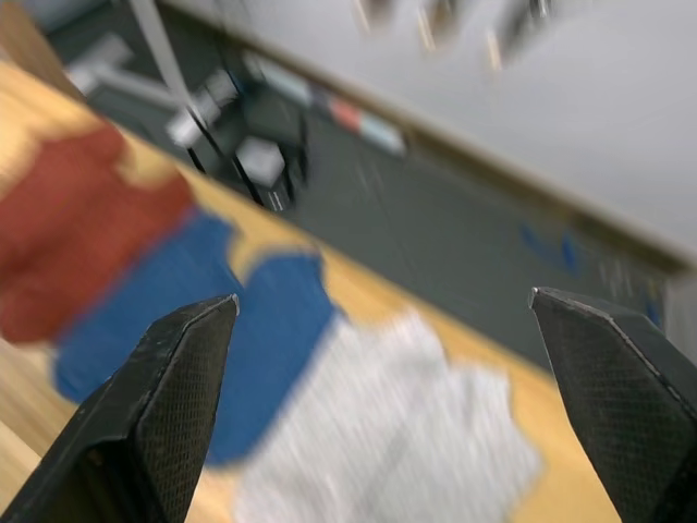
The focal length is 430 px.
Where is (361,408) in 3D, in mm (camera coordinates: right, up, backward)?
(8, -108, -304)

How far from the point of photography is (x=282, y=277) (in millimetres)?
358

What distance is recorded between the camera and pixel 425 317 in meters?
0.342

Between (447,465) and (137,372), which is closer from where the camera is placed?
(137,372)

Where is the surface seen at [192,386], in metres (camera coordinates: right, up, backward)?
(-0.028, -0.023, -0.075)

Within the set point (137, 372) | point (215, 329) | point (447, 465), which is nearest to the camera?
point (137, 372)

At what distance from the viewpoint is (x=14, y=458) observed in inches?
11.45

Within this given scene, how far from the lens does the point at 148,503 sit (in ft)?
0.199

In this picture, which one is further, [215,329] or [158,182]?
[158,182]

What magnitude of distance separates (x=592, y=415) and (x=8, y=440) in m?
0.374

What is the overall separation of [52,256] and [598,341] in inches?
16.17

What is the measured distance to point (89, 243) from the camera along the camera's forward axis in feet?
1.198

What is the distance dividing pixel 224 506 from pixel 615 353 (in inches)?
11.00

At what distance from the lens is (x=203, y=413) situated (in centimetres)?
8.1

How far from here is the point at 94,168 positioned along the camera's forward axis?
0.409m

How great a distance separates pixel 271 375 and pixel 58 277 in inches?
7.77

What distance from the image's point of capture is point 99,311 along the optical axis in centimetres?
33.5

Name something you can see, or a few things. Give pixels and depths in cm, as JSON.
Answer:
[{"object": "socks", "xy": [359, 437], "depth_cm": 29.3}]
